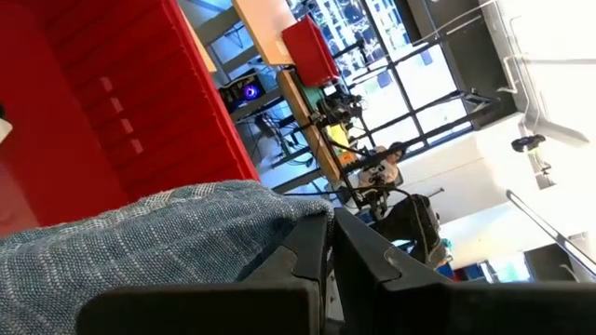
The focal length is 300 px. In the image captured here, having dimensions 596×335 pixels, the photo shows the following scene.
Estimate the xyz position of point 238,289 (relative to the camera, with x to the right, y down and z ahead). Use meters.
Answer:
(-0.007, 0.014, 0.035)

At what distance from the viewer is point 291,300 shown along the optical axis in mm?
35

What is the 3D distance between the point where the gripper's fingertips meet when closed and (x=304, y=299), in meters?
0.08

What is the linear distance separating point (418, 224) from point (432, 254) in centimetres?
5.9

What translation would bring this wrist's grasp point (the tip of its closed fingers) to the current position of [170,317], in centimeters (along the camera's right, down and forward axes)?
(-2.6, -0.1, -7.4)

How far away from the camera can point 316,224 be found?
0.291ft

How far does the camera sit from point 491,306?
0.04 metres

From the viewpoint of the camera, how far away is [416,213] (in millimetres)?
568

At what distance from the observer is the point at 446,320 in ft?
0.12

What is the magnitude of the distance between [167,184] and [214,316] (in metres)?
0.42

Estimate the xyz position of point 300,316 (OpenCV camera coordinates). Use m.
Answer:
(0.000, 0.017, 0.036)

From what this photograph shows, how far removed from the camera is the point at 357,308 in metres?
0.07

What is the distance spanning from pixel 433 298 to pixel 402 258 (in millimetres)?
30

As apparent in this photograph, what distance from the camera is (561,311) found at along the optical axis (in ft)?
0.12

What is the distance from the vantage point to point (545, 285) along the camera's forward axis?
0.116 ft

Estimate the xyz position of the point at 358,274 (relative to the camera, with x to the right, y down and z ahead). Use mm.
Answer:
(13, 24, 70)

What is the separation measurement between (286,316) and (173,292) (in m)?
0.01

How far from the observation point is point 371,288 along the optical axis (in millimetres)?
62

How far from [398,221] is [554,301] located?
1.922 ft
